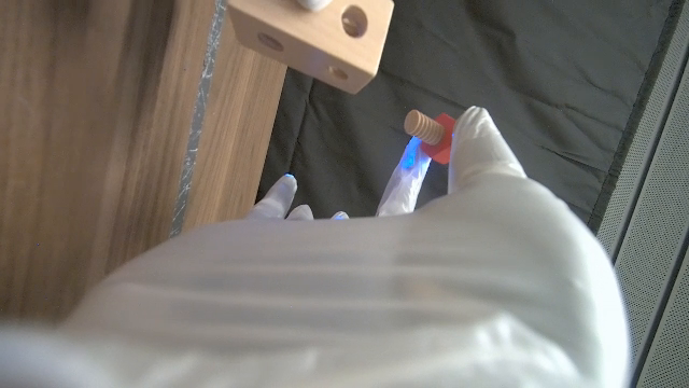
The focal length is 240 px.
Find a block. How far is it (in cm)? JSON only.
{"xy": [313, 38], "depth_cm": 9.2}
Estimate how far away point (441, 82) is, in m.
0.521
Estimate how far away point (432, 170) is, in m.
0.544
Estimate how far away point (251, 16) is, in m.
0.087
